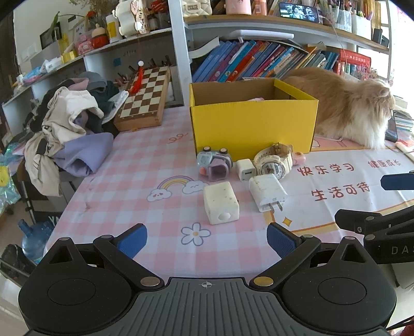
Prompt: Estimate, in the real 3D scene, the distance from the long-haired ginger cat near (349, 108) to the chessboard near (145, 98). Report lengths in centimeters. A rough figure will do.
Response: 59 cm

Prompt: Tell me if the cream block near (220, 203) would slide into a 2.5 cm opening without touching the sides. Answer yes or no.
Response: no

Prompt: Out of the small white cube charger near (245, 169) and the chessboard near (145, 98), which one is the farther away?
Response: the chessboard

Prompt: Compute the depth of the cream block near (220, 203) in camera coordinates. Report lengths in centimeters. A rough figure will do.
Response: 25 cm

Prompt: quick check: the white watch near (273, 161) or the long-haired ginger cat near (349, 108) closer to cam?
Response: the white watch

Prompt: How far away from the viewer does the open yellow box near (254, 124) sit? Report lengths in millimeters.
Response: 317 mm

